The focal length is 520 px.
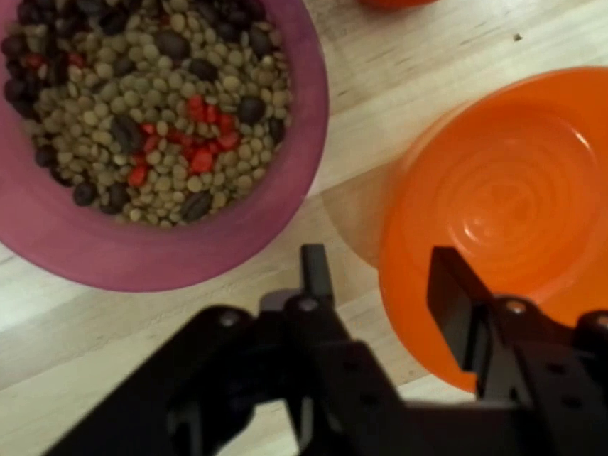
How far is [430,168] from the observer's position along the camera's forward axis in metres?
0.210

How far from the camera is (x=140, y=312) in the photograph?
22.7 centimetres

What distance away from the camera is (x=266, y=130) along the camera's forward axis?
0.604 ft

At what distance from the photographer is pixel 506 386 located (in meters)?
0.109

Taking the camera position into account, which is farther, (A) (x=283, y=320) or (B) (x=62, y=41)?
(B) (x=62, y=41)

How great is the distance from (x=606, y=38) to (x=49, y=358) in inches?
10.48

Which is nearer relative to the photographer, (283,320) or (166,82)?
(283,320)

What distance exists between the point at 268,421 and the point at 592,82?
0.198 metres

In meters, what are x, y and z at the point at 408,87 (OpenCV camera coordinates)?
(0.040, -0.054, 0.201)

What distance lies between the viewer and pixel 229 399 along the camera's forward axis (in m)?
0.115

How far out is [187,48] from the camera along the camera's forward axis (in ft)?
0.558

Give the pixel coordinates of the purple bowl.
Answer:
(118, 252)

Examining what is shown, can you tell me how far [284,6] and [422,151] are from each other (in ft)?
0.245

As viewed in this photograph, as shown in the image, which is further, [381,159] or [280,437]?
[280,437]

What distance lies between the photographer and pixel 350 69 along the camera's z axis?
19.7 cm

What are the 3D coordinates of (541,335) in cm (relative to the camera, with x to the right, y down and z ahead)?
(5.2, 2.4, 11.6)

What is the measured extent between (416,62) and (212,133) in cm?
8.2

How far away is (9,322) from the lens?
224mm
